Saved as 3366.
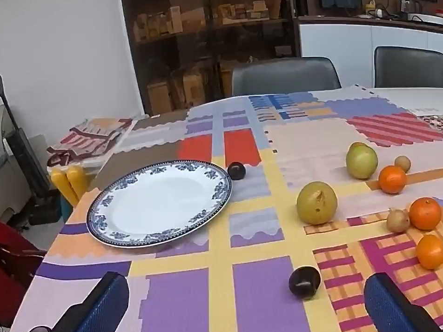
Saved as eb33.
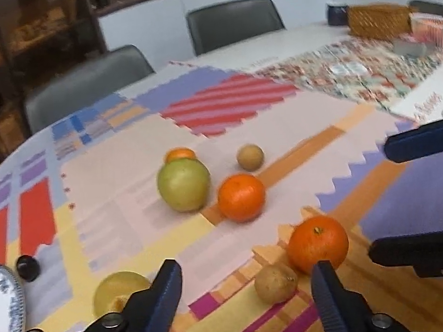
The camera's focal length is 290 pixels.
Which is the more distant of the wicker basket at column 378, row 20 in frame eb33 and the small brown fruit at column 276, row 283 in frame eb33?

the wicker basket

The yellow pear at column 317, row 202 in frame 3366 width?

4.7 centimeters

